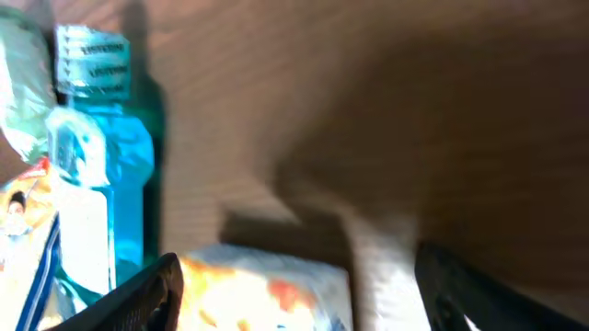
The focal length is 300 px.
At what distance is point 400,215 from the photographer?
0.328 feet

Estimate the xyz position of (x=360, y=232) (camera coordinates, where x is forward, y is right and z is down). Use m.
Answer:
(0.108, 0.025, 0.025)

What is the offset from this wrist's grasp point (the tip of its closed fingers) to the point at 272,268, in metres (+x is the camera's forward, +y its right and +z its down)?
(0.016, -0.007, 0.004)

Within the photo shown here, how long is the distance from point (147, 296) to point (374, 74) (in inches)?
3.68

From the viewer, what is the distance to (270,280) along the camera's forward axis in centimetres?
10.2

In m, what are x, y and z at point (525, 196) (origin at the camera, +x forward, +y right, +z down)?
(0.081, 0.064, 0.009)

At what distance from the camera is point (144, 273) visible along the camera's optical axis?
0.077m

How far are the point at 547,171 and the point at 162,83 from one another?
167 mm

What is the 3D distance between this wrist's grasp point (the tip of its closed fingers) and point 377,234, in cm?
3.4

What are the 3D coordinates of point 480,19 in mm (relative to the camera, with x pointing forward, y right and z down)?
(83, 53, -40)

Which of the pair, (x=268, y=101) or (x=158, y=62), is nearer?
(x=268, y=101)

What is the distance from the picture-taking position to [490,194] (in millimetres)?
85

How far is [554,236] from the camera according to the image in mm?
79

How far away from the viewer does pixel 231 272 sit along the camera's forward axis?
11.0cm

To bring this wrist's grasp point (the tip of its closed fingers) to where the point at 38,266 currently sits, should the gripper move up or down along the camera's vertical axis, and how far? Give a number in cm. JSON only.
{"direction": "down", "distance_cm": 3.2}

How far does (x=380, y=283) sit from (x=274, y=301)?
38 millimetres

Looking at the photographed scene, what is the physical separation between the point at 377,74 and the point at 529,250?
6.8cm

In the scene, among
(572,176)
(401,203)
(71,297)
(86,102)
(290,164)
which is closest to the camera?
(572,176)

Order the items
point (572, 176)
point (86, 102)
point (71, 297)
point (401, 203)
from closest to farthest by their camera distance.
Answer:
point (572, 176) → point (401, 203) → point (86, 102) → point (71, 297)

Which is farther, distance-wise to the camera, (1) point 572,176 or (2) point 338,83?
(2) point 338,83

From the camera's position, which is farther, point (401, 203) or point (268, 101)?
point (268, 101)

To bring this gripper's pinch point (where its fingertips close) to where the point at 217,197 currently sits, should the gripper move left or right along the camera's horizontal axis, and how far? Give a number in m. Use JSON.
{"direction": "left", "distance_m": 0.036}

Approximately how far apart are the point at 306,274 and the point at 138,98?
0.142 meters

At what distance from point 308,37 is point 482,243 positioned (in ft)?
0.296

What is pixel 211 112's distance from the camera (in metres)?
0.143

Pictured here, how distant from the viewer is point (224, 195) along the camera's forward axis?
0.144 meters

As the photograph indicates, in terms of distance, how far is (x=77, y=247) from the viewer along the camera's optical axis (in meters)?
0.162
